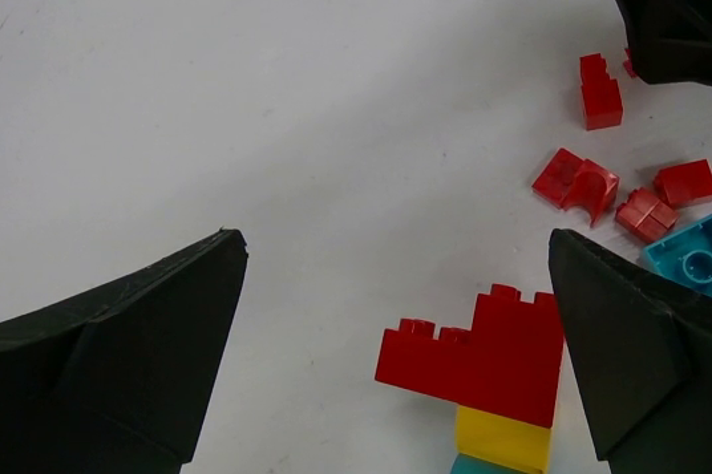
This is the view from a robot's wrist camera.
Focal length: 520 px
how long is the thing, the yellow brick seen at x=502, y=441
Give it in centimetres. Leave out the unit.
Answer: 3.1
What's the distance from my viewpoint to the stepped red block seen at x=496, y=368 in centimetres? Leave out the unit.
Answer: 17.5
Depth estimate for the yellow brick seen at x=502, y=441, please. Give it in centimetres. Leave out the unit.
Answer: 17.2
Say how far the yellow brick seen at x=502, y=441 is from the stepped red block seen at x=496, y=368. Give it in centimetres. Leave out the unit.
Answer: 2.4
